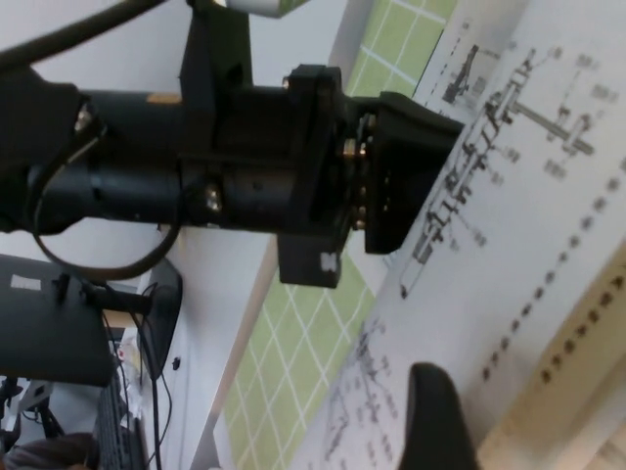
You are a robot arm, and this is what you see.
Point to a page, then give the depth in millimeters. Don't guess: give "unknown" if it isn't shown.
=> (510, 255), 129 mm
